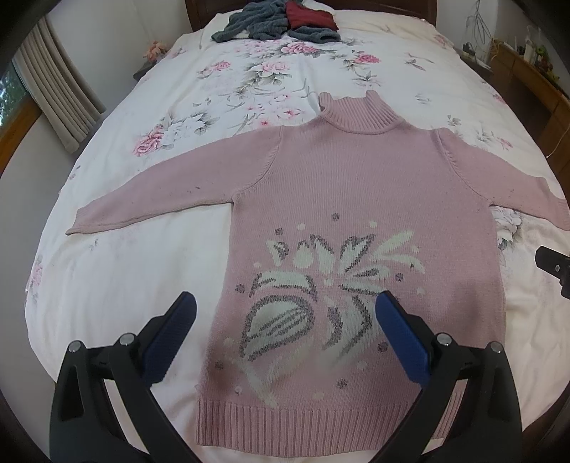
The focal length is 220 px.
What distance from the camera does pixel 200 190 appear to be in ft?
1.178

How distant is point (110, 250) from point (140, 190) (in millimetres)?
140

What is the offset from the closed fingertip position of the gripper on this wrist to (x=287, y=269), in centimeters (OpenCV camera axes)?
(0.4, 1.1, 15.0)

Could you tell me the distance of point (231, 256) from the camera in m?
0.299

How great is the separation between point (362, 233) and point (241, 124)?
1.121 ft

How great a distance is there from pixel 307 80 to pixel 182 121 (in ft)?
1.157

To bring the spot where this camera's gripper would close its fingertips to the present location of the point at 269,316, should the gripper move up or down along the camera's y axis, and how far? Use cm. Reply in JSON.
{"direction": "down", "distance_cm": 6.5}

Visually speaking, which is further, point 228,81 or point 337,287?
point 228,81

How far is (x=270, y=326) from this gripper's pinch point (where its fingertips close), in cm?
14.1

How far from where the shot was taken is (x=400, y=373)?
19.5 centimetres

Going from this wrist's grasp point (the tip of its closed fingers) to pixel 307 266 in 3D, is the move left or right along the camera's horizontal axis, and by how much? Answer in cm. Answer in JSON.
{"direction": "right", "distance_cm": 2.9}

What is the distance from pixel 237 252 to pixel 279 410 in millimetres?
220

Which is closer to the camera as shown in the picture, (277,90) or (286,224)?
(286,224)

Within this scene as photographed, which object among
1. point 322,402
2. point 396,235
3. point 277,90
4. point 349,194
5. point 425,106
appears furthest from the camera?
point 277,90

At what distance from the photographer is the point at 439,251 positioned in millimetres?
252

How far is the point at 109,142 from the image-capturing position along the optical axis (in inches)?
19.99

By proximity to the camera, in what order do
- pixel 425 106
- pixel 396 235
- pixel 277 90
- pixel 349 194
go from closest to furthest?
pixel 396 235
pixel 349 194
pixel 425 106
pixel 277 90

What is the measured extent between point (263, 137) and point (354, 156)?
180 millimetres

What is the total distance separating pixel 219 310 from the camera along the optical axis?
0.853 feet

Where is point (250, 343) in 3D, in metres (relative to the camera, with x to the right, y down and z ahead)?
(-0.042, 0.131, 0.239)

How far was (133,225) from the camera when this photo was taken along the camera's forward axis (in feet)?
1.135

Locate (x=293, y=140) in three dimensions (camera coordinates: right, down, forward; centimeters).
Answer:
(1.6, -17.8, 39.1)

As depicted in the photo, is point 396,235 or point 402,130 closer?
point 396,235

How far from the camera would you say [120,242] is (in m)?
0.331

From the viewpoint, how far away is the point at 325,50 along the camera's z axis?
0.576 meters

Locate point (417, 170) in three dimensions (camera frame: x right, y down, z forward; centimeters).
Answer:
(23.2, -11.1, 32.0)

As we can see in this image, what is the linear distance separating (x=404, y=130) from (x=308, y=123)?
0.655 ft
